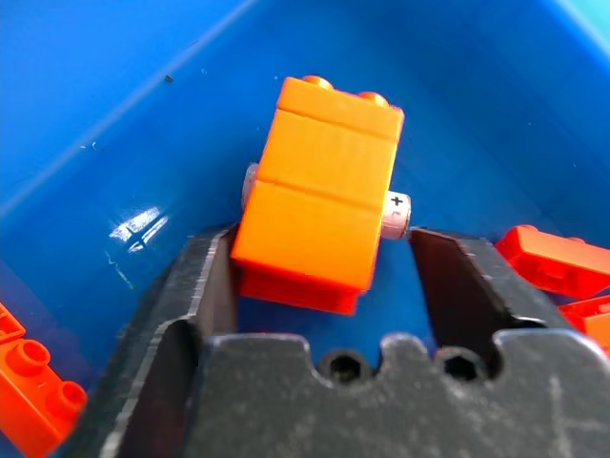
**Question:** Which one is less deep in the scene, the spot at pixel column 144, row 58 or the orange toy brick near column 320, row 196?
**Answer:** the orange toy brick near column 320, row 196

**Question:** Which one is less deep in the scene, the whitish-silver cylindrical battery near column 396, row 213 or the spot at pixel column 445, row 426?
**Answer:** the spot at pixel column 445, row 426

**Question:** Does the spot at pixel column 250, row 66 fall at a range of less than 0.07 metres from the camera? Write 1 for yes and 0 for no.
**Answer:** 0

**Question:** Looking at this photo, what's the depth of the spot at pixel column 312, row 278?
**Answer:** ~84 millimetres

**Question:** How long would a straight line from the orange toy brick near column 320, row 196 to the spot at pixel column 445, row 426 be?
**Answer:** ~55 millimetres

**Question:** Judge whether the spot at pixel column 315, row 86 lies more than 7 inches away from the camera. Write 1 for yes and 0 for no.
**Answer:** 0

